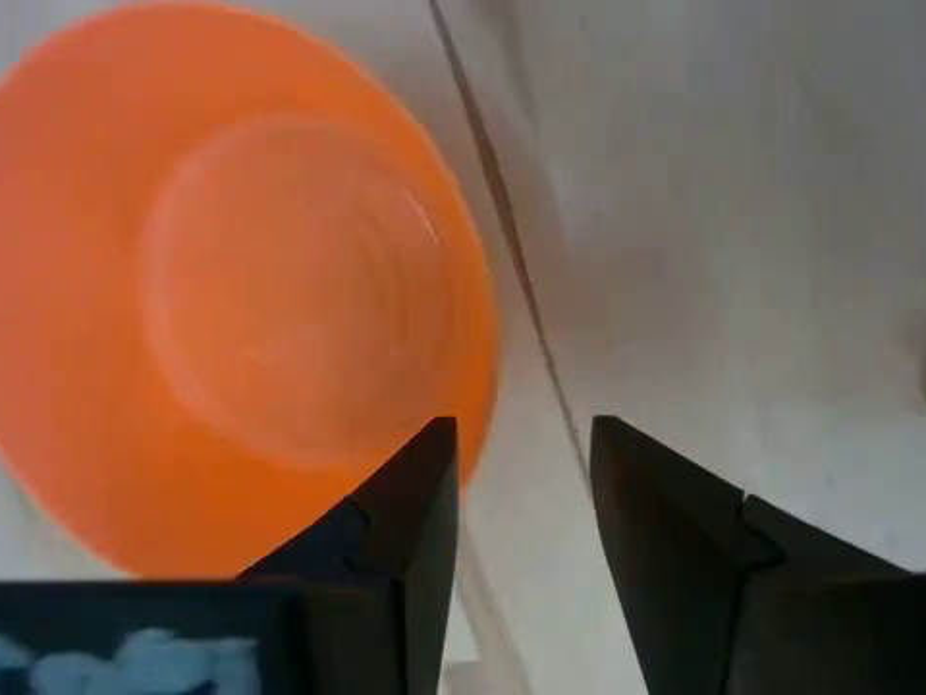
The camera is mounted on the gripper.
Input: Left or right: where is the orange bowl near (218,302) relative to the jaws?
A. left
B. right
Output: A
Input: Along the gripper's pointing direction, how far is the fingertip plane from the orange bowl?
A. 0.273m
B. 0.168m
C. 0.103m
D. 0.063m
Output: D
